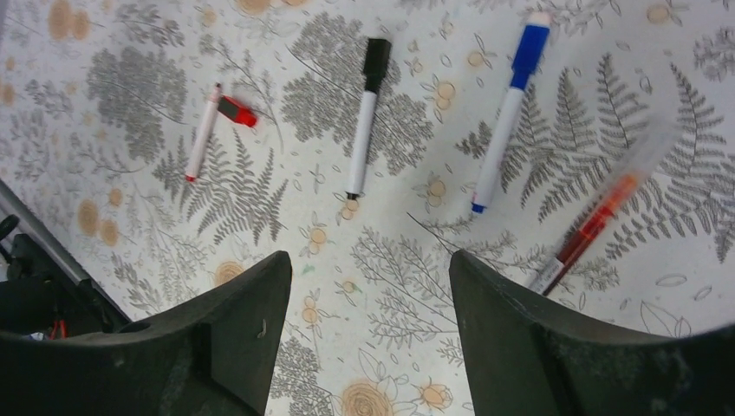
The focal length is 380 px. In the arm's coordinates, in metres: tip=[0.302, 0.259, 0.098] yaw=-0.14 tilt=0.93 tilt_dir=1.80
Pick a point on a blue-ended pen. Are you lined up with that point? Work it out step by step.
Blue-ended pen: pixel (534, 36)
Spot straight below the gripper: (436, 236)
Gap right in the picture ≈ 0.056 m
Gap up in the picture ≈ 0.108 m
Picture right, in the arm's axes = (cos(yaw), sin(yaw)) = (cos(-0.14), sin(-0.14)) = (0.990, -0.140)
Picture up, in the arm's axes = (-sin(yaw), cos(yaw)) = (0.140, 0.990)
Move = gap right · picture right + gap up · picture up = 0.056 · (0.990, -0.140) + 0.108 · (0.140, 0.990) = (0.071, 0.099) m
Target = tip + move = (0.302, 0.259) + (0.071, 0.099) = (0.373, 0.358) m
Distance to move = √(0.071² + 0.099²) = 0.122 m
Lined up (within 0.02 m)? 0.122 ≥ 0.02, so no
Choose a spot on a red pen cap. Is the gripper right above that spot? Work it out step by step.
Red pen cap: pixel (236, 112)
Spot straight below the gripper: (436, 236)
Gap right in the picture ≈ -0.153 m
Gap up in the picture ≈ 0.091 m
Picture right, in the arm's axes = (cos(yaw), sin(yaw)) = (cos(-0.14), sin(-0.14)) = (0.990, -0.140)
Picture up, in the arm's axes = (-sin(yaw), cos(yaw)) = (0.140, 0.990)
Move = gap right · picture right + gap up · picture up = -0.153 · (0.990, -0.140) + 0.091 · (0.140, 0.990) = (-0.139, 0.112) m
Target = tip + move = (0.302, 0.259) + (-0.139, 0.112) = (0.163, 0.371) m
Distance to move = √((-0.139)² + 0.112²) = 0.179 m
Lined up (within 0.02 m)? 0.179 ≥ 0.02, so no
